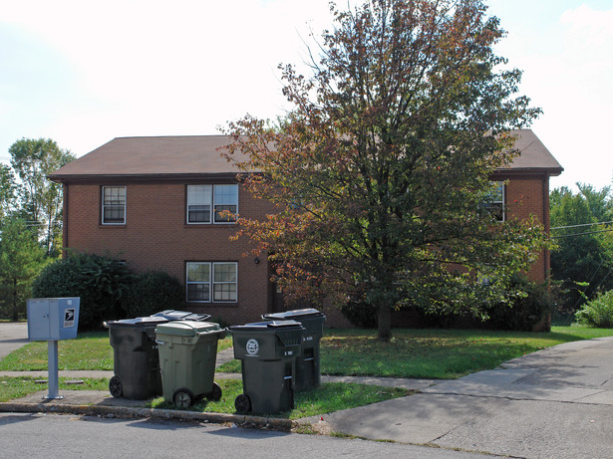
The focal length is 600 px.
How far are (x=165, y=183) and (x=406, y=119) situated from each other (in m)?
10.8

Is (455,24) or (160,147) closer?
(455,24)

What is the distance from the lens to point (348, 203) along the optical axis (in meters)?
14.2

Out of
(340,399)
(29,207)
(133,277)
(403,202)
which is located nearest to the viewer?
(340,399)

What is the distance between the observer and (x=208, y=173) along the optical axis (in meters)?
21.6

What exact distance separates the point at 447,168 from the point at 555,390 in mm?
6374

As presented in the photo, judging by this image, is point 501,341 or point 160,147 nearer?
point 501,341

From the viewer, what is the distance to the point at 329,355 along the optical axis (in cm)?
1304

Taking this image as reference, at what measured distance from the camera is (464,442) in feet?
21.4

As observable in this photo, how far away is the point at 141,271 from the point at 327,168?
10516mm

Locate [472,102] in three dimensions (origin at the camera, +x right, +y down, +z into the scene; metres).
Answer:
(4.07, -3.12, 14.75)

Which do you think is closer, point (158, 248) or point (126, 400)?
point (126, 400)

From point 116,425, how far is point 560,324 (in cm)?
3378

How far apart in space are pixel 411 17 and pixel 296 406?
10.1 m

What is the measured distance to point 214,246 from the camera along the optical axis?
22.0 meters

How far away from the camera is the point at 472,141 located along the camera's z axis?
1413 cm

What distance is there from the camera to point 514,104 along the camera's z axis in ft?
48.5

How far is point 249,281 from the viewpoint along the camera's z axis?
21714 millimetres

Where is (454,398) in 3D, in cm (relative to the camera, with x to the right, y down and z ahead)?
(206, 236, 843)

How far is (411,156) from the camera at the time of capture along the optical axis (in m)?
14.6

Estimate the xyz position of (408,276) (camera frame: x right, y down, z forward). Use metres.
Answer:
(2.45, 1.13, 14.58)

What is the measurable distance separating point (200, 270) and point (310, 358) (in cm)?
1355

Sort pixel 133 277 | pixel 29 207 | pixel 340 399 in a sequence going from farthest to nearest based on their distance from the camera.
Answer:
pixel 29 207 > pixel 133 277 > pixel 340 399
